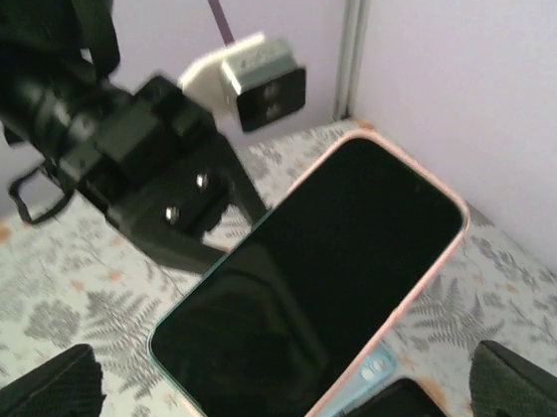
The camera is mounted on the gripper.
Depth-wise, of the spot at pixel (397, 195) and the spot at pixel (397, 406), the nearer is the spot at pixel (397, 195).
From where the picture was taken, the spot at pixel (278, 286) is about 7.3 inches away.
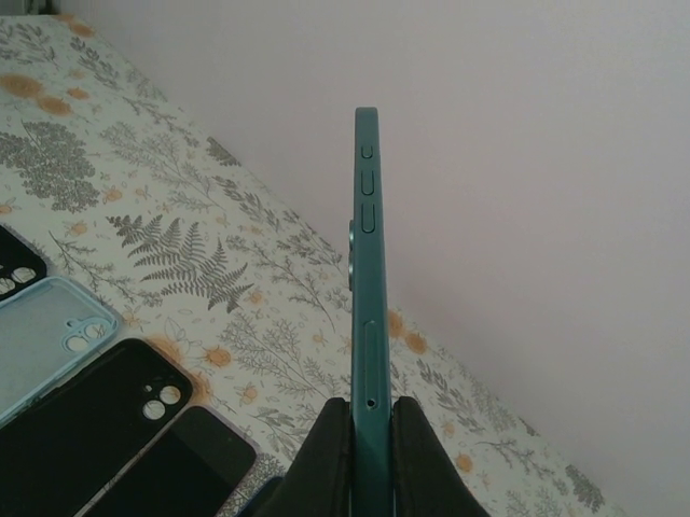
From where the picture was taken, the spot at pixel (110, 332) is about 15.6 inches away.
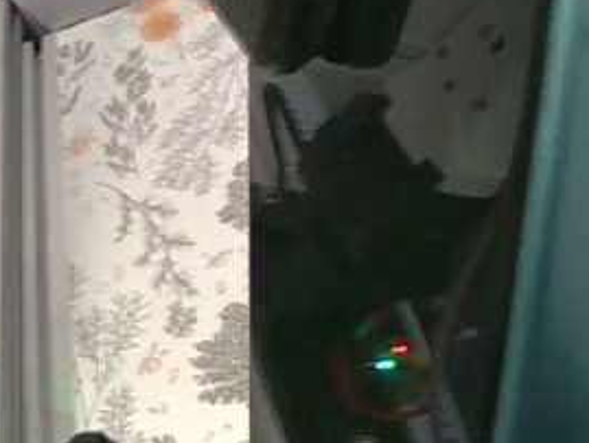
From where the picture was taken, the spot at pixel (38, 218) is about 22.1 inches away.
